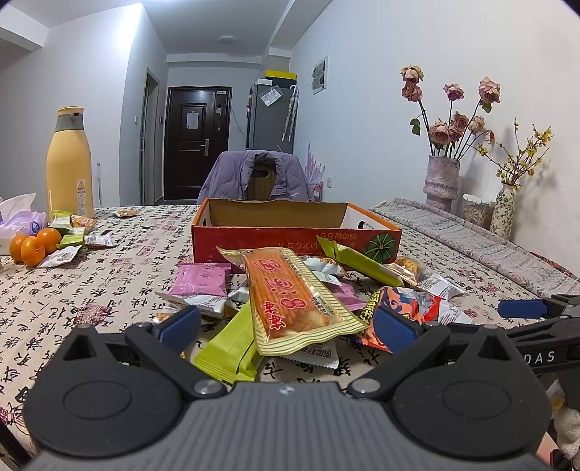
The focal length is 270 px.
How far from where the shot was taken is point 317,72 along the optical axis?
7.546 feet

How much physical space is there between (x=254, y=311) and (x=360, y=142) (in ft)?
5.568

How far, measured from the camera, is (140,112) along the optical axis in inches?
110.33

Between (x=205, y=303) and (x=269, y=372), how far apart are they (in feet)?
0.307

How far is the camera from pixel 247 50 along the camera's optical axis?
3.654 m

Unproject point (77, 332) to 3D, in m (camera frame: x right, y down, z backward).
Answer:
(-0.075, 0.032, -0.070)

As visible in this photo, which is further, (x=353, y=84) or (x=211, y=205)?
(x=353, y=84)

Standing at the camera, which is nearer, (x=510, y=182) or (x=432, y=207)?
(x=510, y=182)

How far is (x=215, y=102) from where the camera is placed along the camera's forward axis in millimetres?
4280

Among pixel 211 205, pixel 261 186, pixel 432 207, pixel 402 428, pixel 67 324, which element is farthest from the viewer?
pixel 261 186

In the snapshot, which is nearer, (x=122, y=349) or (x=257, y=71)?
(x=122, y=349)

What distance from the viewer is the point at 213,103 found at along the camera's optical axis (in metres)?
4.272

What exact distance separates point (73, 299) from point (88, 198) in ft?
1.437

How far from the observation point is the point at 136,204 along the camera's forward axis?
3064 mm

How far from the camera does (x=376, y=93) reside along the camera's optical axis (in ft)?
4.674

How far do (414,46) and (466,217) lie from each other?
95.3cm

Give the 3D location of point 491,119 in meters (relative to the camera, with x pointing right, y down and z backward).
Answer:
(0.725, -0.438, -0.690)

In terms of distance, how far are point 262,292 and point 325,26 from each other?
284.4 centimetres

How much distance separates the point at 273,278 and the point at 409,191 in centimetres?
118.4

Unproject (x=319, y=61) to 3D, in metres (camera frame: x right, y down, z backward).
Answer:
(0.315, -1.795, -2.253)

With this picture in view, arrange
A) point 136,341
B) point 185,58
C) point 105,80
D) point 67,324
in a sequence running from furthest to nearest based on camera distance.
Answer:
point 185,58
point 105,80
point 67,324
point 136,341

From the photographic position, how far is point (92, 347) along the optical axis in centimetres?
6.7

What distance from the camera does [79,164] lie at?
509 mm
